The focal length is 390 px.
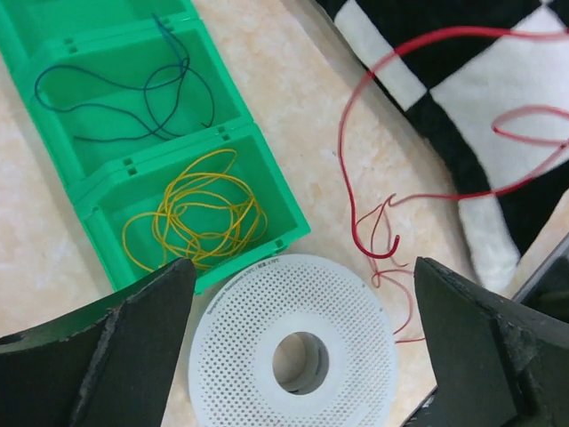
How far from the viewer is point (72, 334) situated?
0.250 feet

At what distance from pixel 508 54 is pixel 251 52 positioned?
0.976 feet

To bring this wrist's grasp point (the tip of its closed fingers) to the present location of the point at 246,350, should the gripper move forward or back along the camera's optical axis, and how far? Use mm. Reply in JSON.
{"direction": "forward", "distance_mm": 190}

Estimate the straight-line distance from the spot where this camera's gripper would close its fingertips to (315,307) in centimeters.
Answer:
22.7

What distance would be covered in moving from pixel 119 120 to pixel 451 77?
371mm

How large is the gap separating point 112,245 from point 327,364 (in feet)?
0.732

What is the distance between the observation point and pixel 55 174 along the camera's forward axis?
38.9 cm

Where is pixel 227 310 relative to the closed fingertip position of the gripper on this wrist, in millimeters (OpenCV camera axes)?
(-57, 65, 191)

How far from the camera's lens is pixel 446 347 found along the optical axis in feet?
0.363

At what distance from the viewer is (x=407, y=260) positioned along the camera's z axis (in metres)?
0.483

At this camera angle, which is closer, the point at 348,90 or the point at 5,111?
the point at 5,111

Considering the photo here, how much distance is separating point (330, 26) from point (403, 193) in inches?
10.15

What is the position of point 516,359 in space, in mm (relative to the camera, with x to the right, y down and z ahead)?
(46, 29, 73)

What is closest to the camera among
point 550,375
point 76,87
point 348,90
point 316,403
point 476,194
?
point 550,375

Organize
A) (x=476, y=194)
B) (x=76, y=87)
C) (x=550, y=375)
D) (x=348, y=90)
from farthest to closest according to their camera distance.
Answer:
(x=348, y=90) → (x=476, y=194) → (x=76, y=87) → (x=550, y=375)

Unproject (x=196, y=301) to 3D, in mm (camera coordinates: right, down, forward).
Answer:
(-85, 85, 376)

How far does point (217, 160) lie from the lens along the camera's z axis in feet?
1.280

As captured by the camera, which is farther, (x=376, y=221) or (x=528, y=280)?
(x=528, y=280)

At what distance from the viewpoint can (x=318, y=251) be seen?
0.450m

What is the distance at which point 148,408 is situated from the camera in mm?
108

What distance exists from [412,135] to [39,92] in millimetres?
440

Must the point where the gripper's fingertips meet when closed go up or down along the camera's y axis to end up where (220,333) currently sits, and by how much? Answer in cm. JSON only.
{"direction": "down", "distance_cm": 8.4}

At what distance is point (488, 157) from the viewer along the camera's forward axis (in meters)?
0.438

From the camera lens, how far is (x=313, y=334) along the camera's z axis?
358mm

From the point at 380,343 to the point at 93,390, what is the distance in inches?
13.20

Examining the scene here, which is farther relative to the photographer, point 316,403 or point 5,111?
point 5,111

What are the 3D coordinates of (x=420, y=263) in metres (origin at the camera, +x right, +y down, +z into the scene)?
(0.050, 0.019, 0.139)
